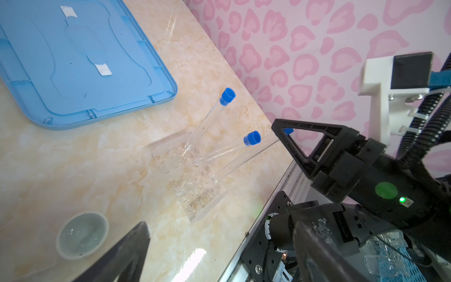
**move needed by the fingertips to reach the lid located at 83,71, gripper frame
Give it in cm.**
left by 24.0, then up by 6.5, then forward by 24.6

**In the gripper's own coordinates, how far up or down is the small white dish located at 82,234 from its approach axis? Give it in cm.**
down by 9.5

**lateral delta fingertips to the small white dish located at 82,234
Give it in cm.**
left by 16.7

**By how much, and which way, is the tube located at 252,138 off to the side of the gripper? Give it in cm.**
right by 4.4

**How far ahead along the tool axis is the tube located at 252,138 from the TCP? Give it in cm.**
11.8

